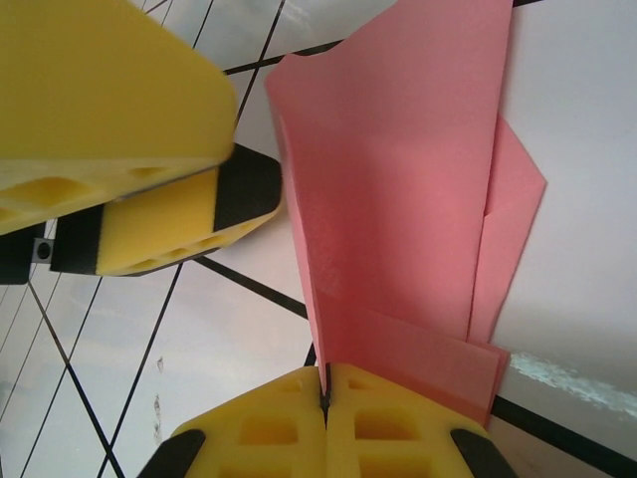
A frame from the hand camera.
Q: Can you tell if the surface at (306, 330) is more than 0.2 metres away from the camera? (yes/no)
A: No
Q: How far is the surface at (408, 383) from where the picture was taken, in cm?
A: 9.2 centimetres
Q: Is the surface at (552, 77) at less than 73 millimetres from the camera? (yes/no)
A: No
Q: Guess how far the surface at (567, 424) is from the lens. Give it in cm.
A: 7.1 centimetres
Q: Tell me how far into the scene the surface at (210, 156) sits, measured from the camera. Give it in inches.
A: 2.6 inches
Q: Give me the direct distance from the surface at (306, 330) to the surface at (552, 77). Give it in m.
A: 0.094 metres
